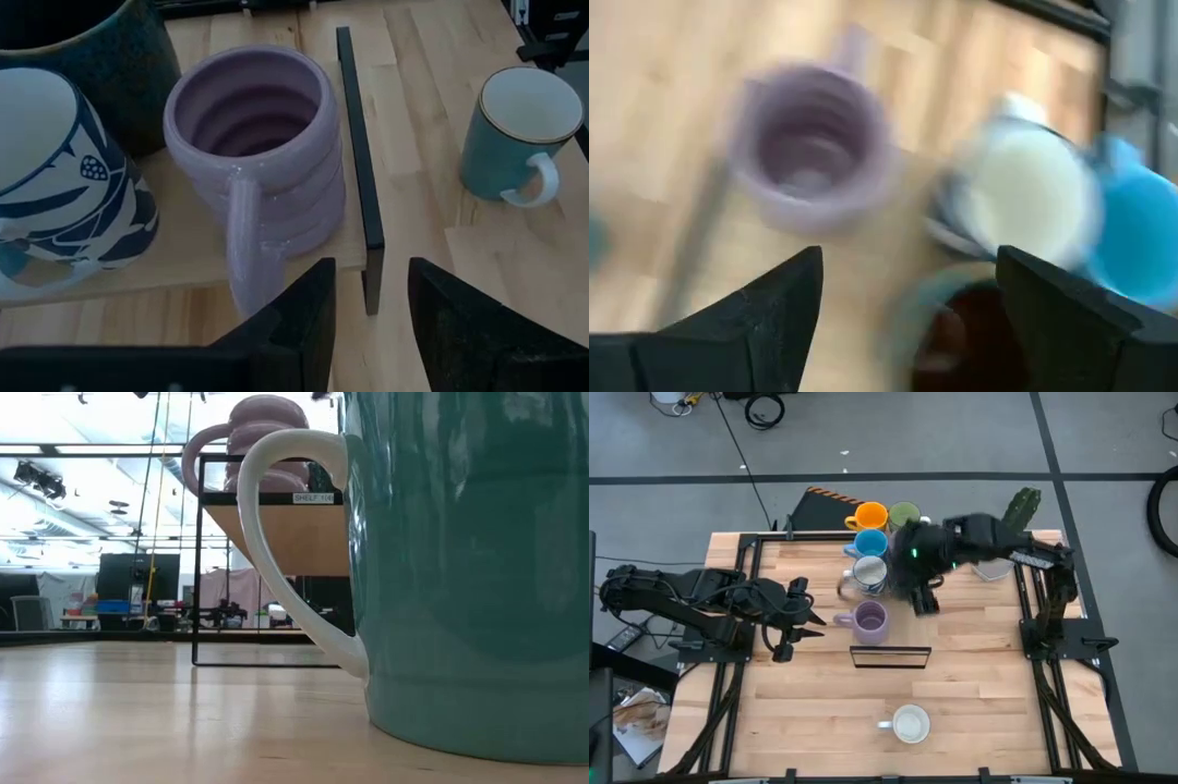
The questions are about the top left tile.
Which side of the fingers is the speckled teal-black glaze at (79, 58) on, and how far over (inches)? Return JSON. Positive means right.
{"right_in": -6.0}
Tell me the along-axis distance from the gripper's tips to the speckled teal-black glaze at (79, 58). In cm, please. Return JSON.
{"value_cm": 11.8}
